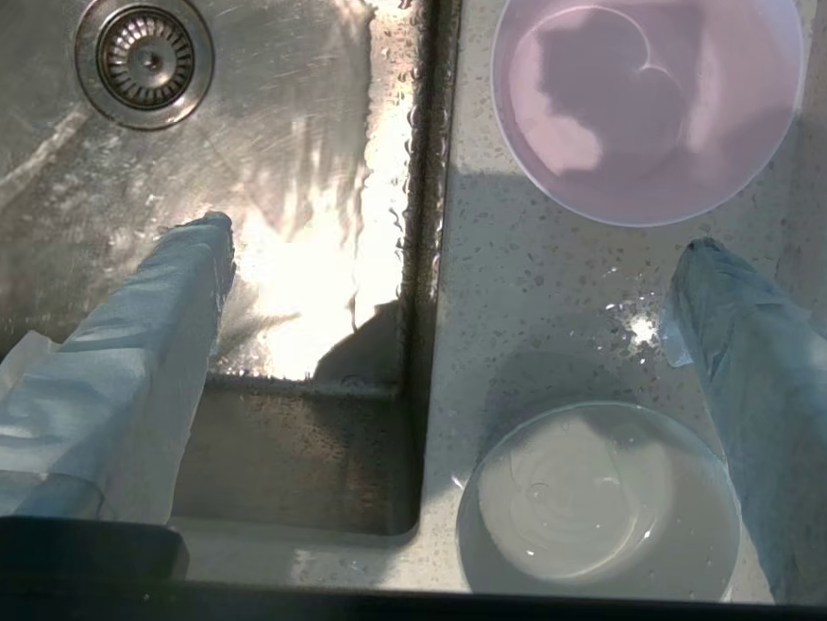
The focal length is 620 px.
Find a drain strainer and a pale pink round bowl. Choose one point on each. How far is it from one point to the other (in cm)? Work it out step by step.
Drain strainer: pixel (144, 52), depth ≈ 50.9 cm
Pale pink round bowl: pixel (648, 61), depth ≈ 27.4 cm
Gap in the image plane ≈ 33.5 cm
Depth gap = 50.9 - 27.4 = 23.5 cm
Distance = √(gap in the image plane² + depth gap²) = √(33.5² + 23.5²) = 40.9 cm
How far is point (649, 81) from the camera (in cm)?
27.5
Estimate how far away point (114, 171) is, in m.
0.519
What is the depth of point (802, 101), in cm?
27.4
